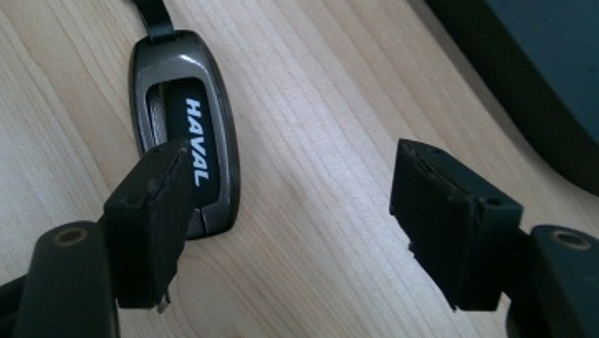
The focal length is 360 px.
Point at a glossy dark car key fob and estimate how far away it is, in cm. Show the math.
Position in the image: (179, 103)
Endpoints: (131, 95), (220, 78)
Apparent span = sqrt((220 - 131)**2 + (95 - 78)**2) = 91 px
Real span ~ 3.8 cm
Depth = focal length * real span / apparent span = 360 * 3.8 / 91 = 15.0 cm
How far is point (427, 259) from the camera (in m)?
0.082
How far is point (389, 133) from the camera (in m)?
0.172
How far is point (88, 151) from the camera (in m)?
0.161
